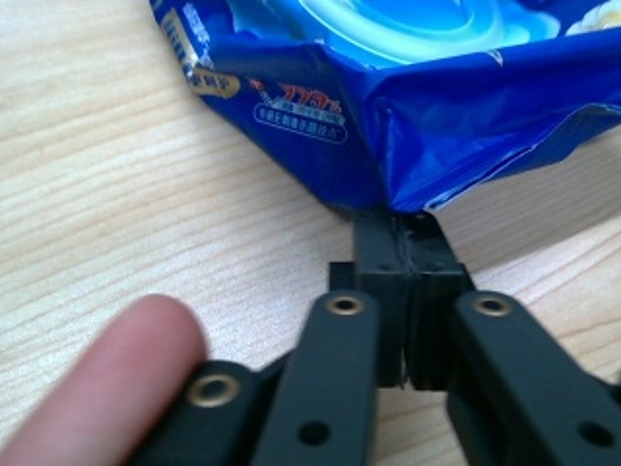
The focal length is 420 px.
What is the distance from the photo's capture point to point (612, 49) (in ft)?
0.304

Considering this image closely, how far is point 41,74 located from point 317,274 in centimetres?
12.9

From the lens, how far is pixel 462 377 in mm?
71

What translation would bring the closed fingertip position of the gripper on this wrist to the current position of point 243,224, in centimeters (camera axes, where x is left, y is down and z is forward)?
(4.0, -0.5, 1.7)

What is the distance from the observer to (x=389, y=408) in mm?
100

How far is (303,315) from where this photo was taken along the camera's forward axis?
0.112 metres

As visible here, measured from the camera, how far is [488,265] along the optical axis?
118mm

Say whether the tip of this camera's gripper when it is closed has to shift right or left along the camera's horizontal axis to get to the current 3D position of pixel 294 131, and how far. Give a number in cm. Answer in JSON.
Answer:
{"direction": "left", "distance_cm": 2.4}

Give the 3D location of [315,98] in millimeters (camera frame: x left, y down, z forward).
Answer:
(-1, -33, 103)

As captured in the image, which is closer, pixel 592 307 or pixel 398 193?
pixel 398 193

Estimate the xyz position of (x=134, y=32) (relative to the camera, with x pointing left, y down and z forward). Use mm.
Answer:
(69, -80, 174)

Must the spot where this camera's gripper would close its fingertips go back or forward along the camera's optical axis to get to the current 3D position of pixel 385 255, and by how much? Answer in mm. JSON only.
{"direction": "back", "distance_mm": 27}

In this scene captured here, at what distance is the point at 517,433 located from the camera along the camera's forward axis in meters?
0.050

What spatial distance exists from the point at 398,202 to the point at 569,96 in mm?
44

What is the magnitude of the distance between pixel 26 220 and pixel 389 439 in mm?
118

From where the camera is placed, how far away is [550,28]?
123 mm

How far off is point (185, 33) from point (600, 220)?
0.491 ft

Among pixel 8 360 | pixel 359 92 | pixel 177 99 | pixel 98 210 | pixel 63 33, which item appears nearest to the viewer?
pixel 359 92

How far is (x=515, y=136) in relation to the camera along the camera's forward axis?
8.5 centimetres

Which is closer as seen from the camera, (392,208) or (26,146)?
(392,208)

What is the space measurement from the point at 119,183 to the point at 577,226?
14.2 cm

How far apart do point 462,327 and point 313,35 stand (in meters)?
0.091

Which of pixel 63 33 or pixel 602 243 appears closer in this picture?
pixel 602 243

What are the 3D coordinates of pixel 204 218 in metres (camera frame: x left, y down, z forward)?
(0.031, -0.004, 0.128)

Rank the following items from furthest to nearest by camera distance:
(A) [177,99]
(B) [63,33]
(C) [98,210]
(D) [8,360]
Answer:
1. (B) [63,33]
2. (A) [177,99]
3. (C) [98,210]
4. (D) [8,360]

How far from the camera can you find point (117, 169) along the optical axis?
0.138m

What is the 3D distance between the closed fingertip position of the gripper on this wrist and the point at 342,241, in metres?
0.017
